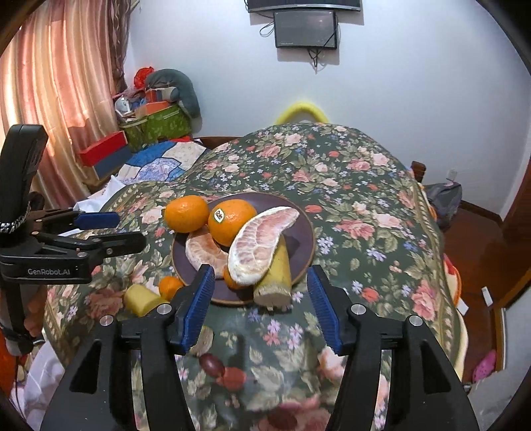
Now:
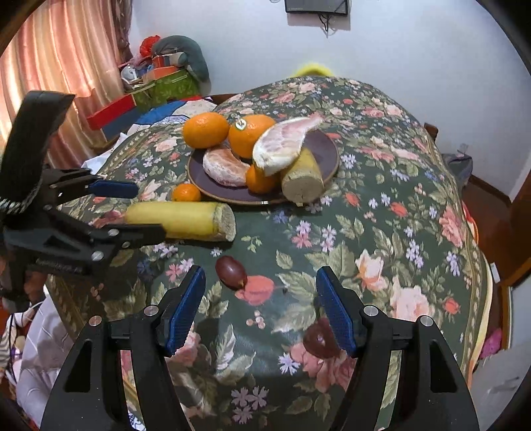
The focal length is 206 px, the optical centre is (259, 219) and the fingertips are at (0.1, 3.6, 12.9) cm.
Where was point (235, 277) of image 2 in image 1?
[214, 370]
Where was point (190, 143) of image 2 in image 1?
[173, 228]
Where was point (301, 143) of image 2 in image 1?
[274, 248]
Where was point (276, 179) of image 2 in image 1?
[249, 288]
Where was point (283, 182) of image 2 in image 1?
[254, 294]
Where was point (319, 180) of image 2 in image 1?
[286, 294]
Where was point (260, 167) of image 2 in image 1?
[234, 279]
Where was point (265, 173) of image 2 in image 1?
[238, 285]
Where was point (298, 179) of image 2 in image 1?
[266, 295]
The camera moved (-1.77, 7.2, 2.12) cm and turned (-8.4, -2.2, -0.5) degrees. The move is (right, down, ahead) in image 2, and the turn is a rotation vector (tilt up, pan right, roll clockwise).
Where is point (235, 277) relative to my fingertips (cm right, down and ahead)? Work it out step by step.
Same point in image 1: (214, 370)
Lens distortion: too large to triangulate
Depth by eye ≈ 14.2 cm
Right of the camera = (x − centre x) × depth ÷ focal length = (235 − 259) × 14.2 ÷ 206 = -1.7 cm
Down from the camera = (y − centre y) × depth ÷ focal length = (277 − 219) × 14.2 ÷ 206 = 4.0 cm
Offset = (right, down, depth) − fingertips = (-1.7, 4.0, 14.2) − (0.1, 3.6, 12.9) = (-1.8, 0.4, 1.3) cm
Would closing now pinch that exact spot? maybe
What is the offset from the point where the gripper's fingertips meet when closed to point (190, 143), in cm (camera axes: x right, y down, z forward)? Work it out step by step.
Same point in image 1: (173, 228)
Lens distortion: too large to triangulate
Depth by eye ≈ 24.6 cm
Right of the camera ≈ -9.0 cm
Down from the camera ≈ -10.1 cm
Offset = (right, down, depth) − fingertips = (-9.0, -10.1, 24.6) − (0.1, 3.6, 12.9) = (-9.1, -13.7, 11.7) cm
Would closing now pinch that exact spot? no
